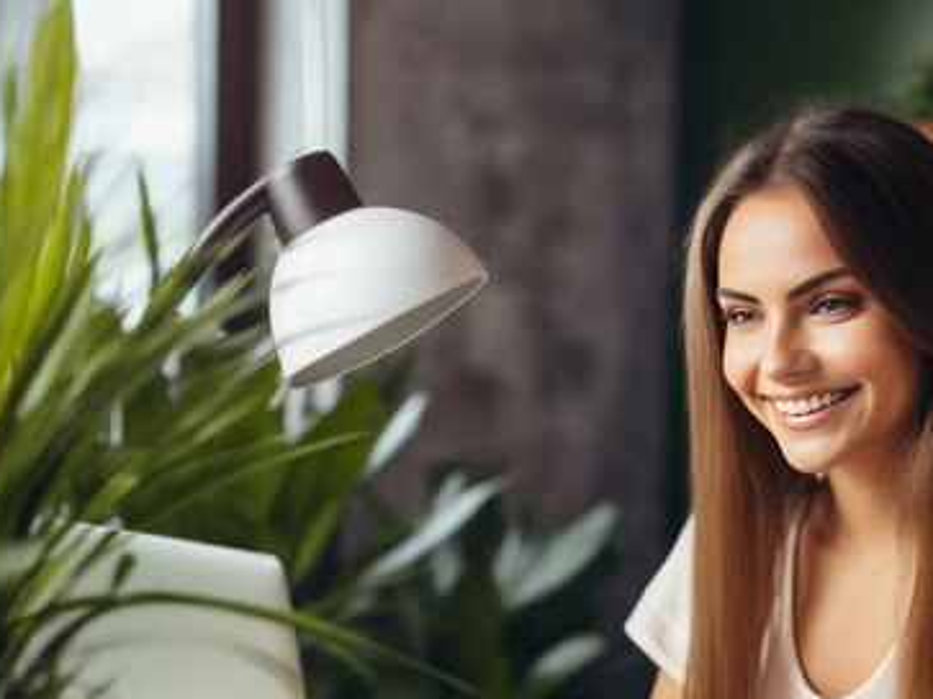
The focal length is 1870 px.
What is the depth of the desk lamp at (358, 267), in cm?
132.1
